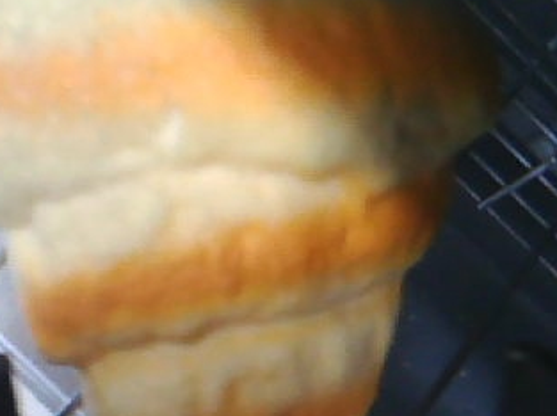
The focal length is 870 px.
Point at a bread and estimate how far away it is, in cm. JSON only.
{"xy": [207, 79], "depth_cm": 9.9}
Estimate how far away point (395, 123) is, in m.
0.108
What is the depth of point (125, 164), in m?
0.101
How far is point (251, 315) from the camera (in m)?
0.105
